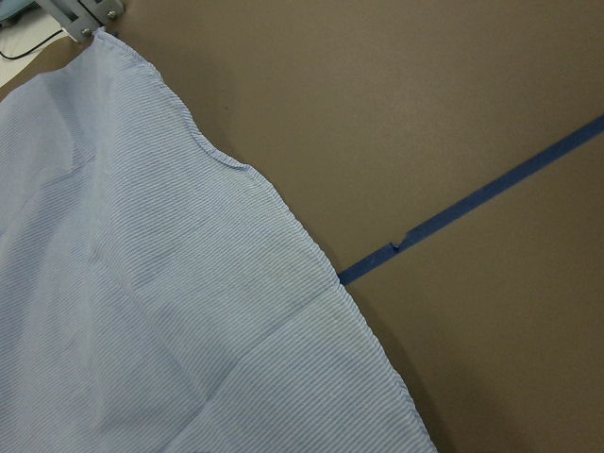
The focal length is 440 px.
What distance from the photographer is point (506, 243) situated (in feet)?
0.894

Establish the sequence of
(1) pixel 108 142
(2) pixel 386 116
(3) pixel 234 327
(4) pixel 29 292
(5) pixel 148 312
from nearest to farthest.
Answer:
(3) pixel 234 327 < (5) pixel 148 312 < (2) pixel 386 116 < (1) pixel 108 142 < (4) pixel 29 292

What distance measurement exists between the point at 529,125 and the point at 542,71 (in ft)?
0.145

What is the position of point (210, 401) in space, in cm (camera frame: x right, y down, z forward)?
(-6.0, 11.6, 28.6)

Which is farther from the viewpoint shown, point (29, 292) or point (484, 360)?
point (29, 292)

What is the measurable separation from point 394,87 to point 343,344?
0.197 meters

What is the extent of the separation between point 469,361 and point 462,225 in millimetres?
85

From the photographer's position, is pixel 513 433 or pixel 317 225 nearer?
pixel 513 433

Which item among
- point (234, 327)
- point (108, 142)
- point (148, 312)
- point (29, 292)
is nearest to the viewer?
point (234, 327)

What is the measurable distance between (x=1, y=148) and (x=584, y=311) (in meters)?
0.528

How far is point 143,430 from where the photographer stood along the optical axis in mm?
291

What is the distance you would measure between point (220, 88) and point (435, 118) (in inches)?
7.53

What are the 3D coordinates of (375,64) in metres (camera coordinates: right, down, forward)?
(0.057, -0.128, 0.347)

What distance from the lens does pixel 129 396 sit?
0.972ft

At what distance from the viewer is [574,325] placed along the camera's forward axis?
0.810 feet

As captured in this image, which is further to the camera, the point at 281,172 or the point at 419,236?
the point at 281,172

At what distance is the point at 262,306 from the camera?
0.286 meters

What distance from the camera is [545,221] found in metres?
0.270

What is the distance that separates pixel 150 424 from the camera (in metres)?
0.290

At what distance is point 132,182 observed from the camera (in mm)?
338

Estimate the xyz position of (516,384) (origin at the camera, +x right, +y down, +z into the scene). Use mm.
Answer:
(121, 90, 246)

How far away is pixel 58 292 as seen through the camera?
0.368 meters

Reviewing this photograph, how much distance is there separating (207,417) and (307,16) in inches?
13.13
